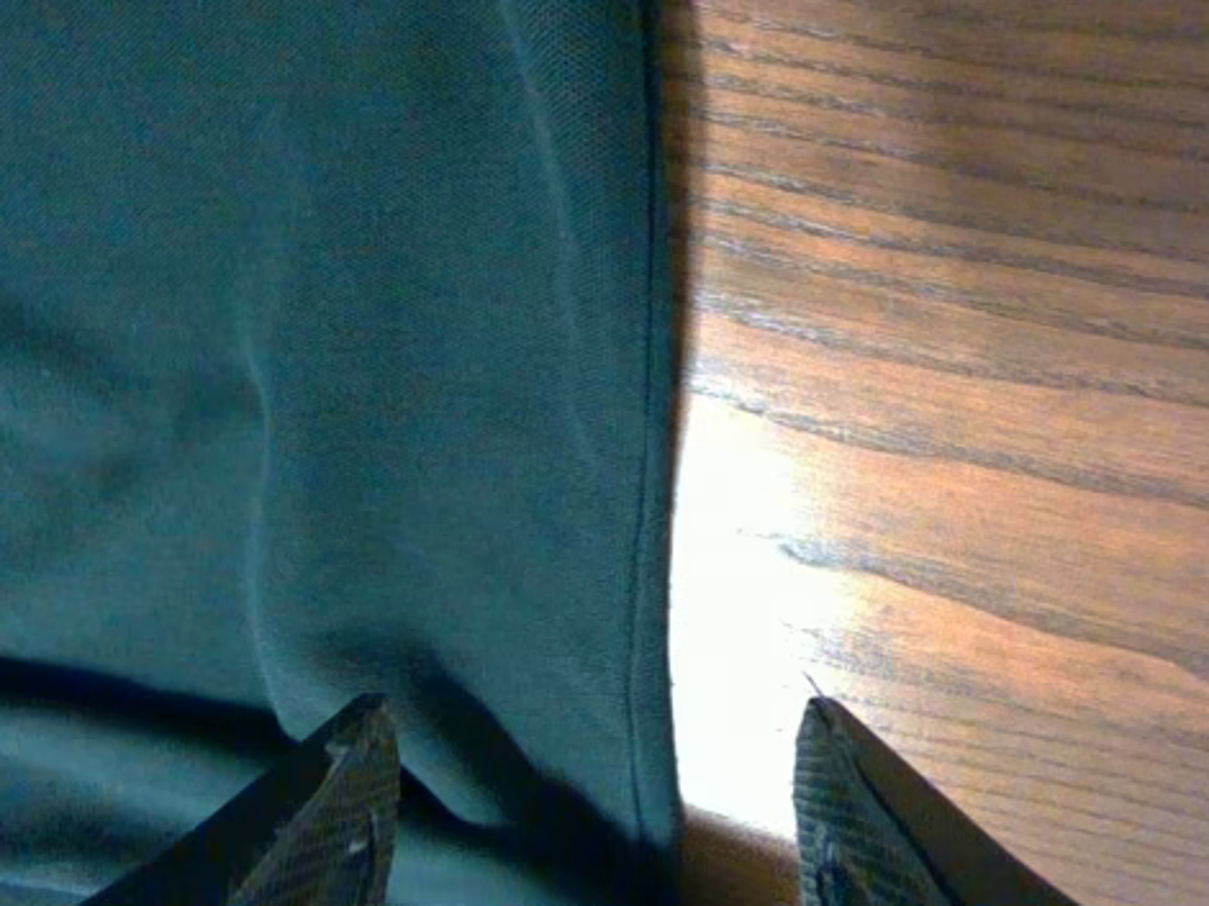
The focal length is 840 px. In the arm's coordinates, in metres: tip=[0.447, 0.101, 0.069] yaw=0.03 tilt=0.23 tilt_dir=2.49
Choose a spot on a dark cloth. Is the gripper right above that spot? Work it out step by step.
Dark cloth: at (227, 252)
Where the gripper would land: (668, 522)
Error right in the picture ≈ -0.092 m
Error up in the picture ≈ 0.052 m
Picture right, in the arm's axes = (cos(yaw), sin(yaw)) = (cos(0.03), sin(0.03)) = (1.000, 0.030)
Picture up, in the arm's axes = (-sin(yaw), cos(yaw)) = (-0.030, 1.000)
Move = error right * picture right + error up * picture up = -0.092 * (1.000, 0.030) + 0.052 * (-0.030, 1.000) = (-0.094, 0.049) m
Target = tip + move = (0.447, 0.101) + (-0.094, 0.049) = (0.353, 0.150) m
Distance to move = sqrt((-0.094)^2 + 0.049^2) = 0.106 m
Lined up (within 0.02 m)? 0.106 >= 0.02, so no
